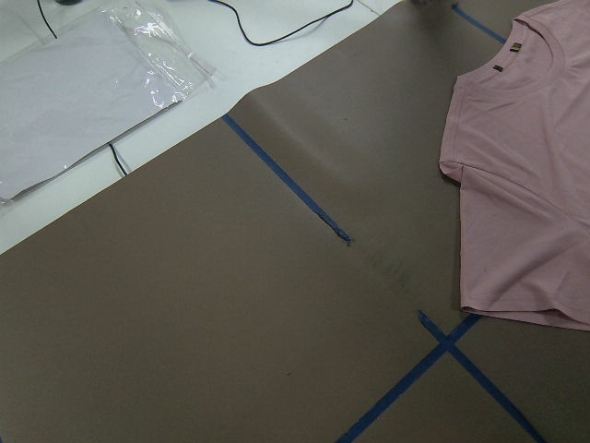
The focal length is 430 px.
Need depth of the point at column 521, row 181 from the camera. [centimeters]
52.3 centimeters.
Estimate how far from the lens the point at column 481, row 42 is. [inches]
25.0 inches.
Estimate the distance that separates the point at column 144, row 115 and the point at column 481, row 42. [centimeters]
55.0 centimeters.
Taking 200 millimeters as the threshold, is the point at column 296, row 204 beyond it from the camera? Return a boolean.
True
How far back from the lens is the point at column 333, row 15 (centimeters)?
83.4 centimeters.
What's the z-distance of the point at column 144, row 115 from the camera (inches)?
28.8 inches.
